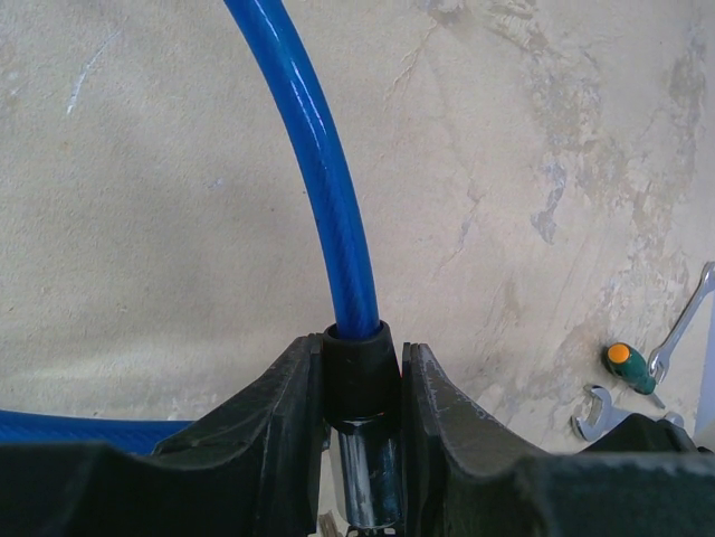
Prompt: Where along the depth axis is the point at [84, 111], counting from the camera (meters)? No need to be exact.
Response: Approx. 0.18 m

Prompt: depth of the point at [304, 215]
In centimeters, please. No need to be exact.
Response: Approx. 23 cm

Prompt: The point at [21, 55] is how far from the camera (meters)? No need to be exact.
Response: Approx. 0.17 m

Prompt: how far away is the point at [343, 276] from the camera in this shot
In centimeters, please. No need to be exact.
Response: Approx. 13 cm

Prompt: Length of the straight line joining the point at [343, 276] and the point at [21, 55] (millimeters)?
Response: Approx. 136 mm

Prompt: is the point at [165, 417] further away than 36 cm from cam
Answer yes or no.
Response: No

